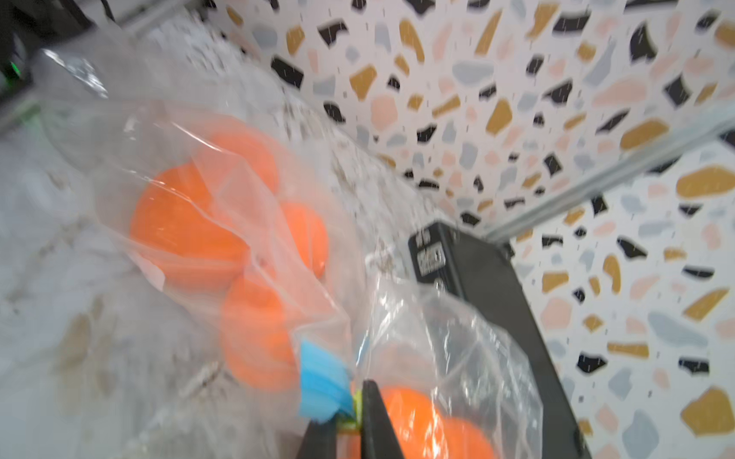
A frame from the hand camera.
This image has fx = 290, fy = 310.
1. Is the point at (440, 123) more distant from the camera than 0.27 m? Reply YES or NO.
YES
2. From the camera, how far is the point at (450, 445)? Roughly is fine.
0.20 m
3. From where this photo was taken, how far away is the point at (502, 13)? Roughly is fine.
0.43 m
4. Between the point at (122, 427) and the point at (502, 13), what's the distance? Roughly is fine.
0.58 m
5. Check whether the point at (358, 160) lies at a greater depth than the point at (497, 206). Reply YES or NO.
NO
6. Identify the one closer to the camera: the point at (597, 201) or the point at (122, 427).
The point at (122, 427)
